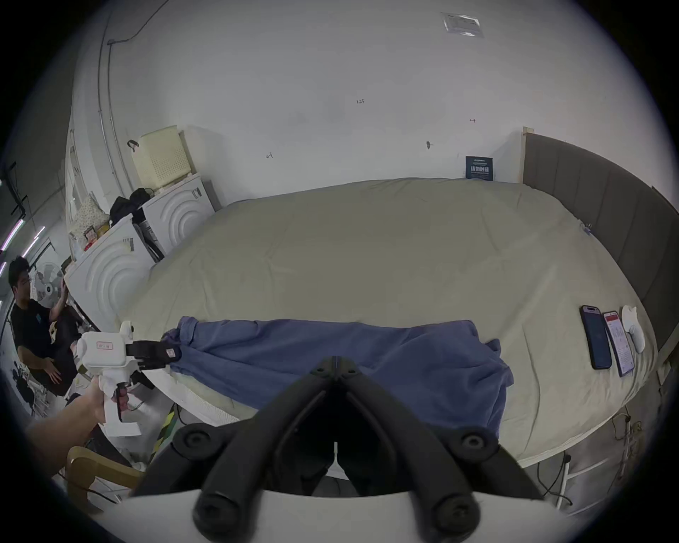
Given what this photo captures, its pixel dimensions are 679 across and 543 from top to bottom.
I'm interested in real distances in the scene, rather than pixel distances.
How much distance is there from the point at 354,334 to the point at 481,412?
0.706ft

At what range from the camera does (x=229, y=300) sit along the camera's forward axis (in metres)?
0.449

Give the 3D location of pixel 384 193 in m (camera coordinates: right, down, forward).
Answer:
(0.194, -0.341, 0.822)

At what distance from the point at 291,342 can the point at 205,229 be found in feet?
3.411

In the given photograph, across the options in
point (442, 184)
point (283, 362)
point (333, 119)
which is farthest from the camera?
point (333, 119)

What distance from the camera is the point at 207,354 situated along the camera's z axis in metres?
0.308

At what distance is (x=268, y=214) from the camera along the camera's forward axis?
2.930 ft

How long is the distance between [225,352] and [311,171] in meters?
1.143

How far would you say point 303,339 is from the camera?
31.1cm

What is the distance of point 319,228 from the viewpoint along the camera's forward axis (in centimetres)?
64.8

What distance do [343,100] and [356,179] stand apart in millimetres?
484

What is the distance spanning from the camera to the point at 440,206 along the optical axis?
2.056 ft

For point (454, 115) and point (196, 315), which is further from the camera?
point (454, 115)

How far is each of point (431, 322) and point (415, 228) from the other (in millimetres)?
317

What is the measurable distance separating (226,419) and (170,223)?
130.4cm

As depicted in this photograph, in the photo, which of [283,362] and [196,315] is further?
[196,315]

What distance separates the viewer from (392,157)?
0.989 metres

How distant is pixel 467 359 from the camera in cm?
18.7

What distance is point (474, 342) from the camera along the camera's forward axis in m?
0.220

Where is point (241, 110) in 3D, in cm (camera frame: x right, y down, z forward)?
(-64.9, -106.5, 93.1)

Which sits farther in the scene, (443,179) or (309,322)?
(443,179)

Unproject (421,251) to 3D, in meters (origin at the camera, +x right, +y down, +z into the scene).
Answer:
(0.193, -0.049, 0.452)

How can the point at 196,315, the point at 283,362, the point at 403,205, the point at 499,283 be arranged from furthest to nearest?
1. the point at 403,205
2. the point at 196,315
3. the point at 499,283
4. the point at 283,362
